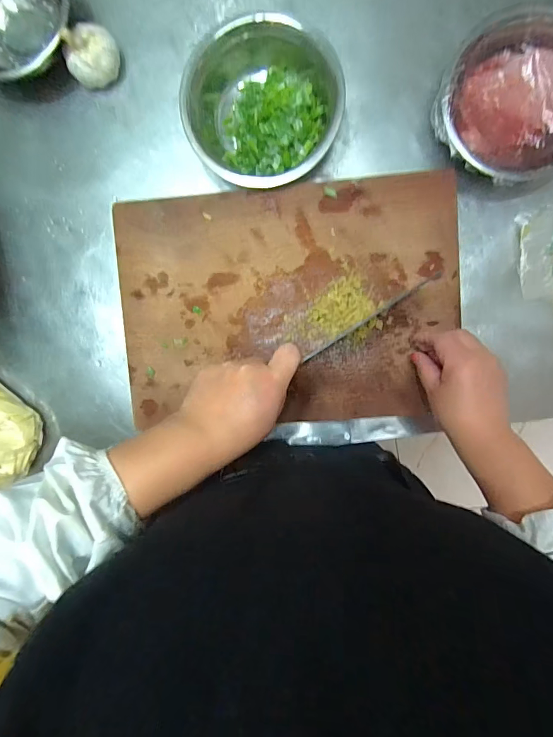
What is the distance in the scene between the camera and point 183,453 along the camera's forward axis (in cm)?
31.3

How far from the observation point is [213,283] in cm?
46.9

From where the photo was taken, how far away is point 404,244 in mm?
447

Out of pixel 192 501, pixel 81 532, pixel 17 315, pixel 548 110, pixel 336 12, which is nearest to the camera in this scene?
pixel 81 532

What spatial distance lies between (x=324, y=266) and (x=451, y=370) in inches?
7.20

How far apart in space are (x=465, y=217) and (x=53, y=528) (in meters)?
0.509

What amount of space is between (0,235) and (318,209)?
1.318ft

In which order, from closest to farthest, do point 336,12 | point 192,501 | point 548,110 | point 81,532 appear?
1. point 81,532
2. point 192,501
3. point 548,110
4. point 336,12

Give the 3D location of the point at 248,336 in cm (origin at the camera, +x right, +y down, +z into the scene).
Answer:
(-3.4, -3.8, 47.1)

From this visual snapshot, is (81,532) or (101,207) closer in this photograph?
(81,532)

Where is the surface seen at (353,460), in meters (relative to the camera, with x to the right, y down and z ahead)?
(0.076, 0.091, 0.389)

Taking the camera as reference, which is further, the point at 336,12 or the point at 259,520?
the point at 336,12

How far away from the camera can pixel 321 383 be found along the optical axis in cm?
46.7

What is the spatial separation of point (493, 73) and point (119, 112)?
425 mm

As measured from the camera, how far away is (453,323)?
449 mm

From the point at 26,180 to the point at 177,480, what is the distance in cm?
44.2

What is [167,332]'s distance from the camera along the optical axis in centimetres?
47.5

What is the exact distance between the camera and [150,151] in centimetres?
49.0

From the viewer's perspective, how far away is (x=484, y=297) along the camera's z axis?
47.2 centimetres

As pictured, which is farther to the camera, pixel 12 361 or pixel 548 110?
pixel 12 361

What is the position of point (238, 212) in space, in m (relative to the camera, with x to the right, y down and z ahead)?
(-0.044, -0.181, 0.458)

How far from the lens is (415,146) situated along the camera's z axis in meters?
0.454

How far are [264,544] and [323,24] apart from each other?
561 millimetres
